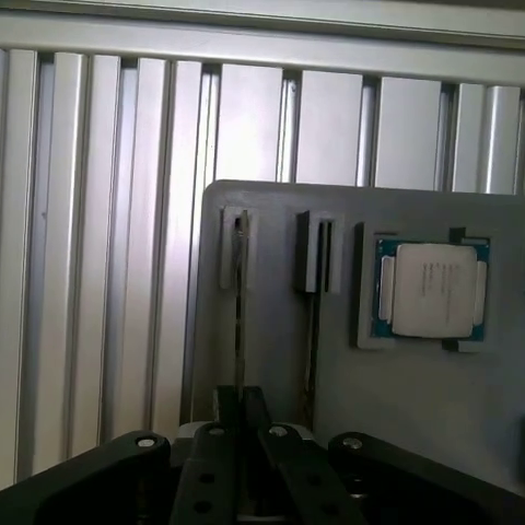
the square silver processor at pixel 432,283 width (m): 0.049
